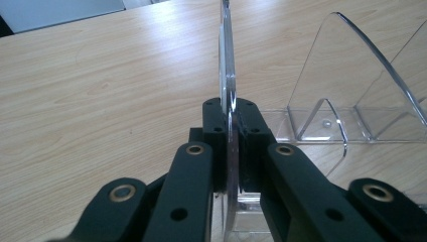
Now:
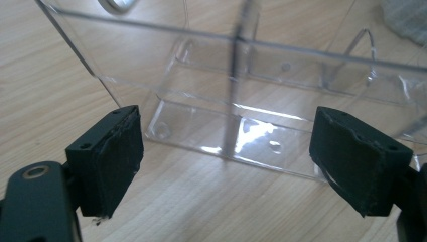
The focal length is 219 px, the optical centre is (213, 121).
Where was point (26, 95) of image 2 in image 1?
[124, 93]
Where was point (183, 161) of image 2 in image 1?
hidden
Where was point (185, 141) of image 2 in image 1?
hidden
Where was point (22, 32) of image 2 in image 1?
[124, 44]
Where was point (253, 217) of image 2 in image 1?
hidden
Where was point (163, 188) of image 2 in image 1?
hidden
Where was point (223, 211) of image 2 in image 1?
hidden
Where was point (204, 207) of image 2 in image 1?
hidden
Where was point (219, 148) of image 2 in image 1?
hidden
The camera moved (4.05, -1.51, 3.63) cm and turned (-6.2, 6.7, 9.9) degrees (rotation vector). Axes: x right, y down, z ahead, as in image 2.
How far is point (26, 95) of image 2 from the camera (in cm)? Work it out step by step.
In image 1: (124, 93)
Lens distortion: small
Corrected for the turn = (124, 93) rotated by (6.2, -6.7, -9.9) degrees = (85, 86)
Disparity in x = 85 - 26 = 59 px
Pixels from centre = 85 - 213 = -128 px
Depth = (focal length * move right - pixels from centre * move ahead) / disparity = (219 * 4.05 - (-128) * 3.63) / 59 = (886.95 - (-464.64)) / 59 = 1351.59 / 59 = 22.9 cm
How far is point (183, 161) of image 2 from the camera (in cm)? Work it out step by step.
In image 1: hidden, so can't triangulate
Depth by eye ≈ 18.5 cm
